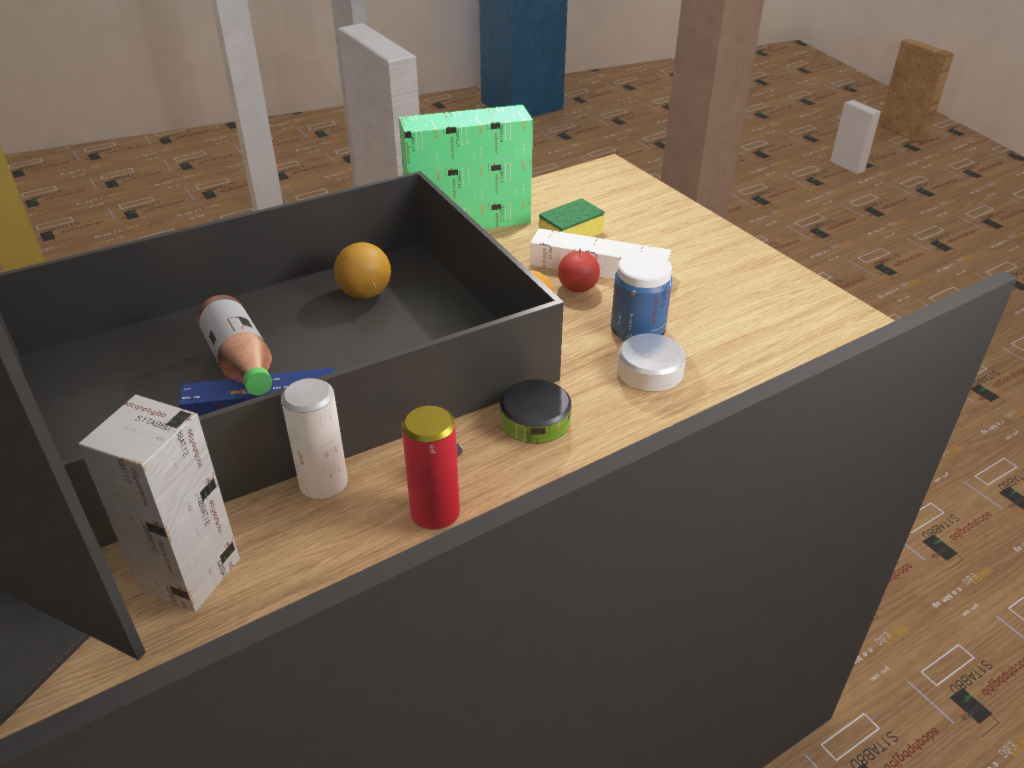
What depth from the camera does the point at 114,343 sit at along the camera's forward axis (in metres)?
1.194

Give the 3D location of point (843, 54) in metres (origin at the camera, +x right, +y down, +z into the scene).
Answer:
(1.648, -1.638, 4.440)

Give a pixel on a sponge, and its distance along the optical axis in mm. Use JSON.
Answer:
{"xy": [574, 219], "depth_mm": 1385}

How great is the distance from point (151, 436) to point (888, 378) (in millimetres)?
794

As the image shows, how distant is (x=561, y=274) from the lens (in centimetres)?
127.3

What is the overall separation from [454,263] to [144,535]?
0.642 m

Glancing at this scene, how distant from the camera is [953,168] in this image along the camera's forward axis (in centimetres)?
353.9

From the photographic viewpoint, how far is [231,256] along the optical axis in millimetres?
1248

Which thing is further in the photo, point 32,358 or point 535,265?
point 535,265

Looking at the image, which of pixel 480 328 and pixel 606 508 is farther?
pixel 480 328

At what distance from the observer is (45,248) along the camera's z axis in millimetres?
3051

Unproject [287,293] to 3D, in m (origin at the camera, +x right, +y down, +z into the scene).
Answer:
(-0.324, -0.130, 1.288)

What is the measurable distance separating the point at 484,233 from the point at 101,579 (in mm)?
704

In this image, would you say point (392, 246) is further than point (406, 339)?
Yes

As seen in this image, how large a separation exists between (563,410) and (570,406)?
0.57 inches

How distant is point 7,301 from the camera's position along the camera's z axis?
3.702ft

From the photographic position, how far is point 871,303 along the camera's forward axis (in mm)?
2800

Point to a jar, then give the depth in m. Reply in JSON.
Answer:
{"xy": [641, 295], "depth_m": 1.144}

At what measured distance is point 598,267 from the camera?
127.4 centimetres
